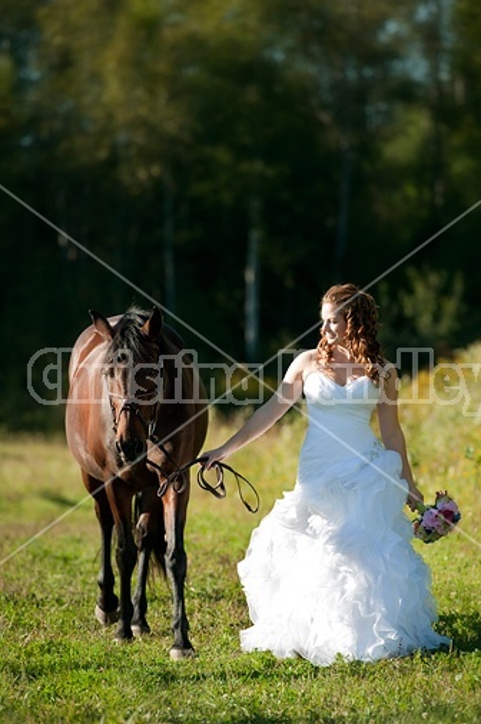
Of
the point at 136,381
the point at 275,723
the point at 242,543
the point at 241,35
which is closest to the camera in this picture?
the point at 275,723

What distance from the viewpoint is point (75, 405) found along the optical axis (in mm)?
18364

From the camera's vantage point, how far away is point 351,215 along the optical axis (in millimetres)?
61822

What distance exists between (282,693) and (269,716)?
0.92m

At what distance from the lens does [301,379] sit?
1470cm

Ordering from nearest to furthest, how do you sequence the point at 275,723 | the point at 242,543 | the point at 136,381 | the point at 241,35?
the point at 275,723, the point at 136,381, the point at 242,543, the point at 241,35

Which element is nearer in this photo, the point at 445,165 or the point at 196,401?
the point at 196,401

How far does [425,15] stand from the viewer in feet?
204

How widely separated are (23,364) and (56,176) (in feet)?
17.1

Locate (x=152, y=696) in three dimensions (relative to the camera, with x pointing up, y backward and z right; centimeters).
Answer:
(-174, -1187, -46)

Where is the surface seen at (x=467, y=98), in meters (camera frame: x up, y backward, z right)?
(7.28, -62.98, 6.26)

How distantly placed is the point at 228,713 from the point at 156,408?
11.9ft

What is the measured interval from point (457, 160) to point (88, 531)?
3941 centimetres

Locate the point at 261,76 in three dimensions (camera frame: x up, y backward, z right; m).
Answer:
(7.22, -57.82, 0.53)

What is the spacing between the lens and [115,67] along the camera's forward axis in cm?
5762

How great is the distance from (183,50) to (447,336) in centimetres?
1066

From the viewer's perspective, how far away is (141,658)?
45.7 feet

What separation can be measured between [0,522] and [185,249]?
3499 cm

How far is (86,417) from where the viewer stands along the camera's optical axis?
56.8ft

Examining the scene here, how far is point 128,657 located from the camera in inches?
552

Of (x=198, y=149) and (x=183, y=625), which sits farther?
(x=198, y=149)

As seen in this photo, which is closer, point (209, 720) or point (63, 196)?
point (209, 720)

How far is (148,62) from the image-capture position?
58056 mm
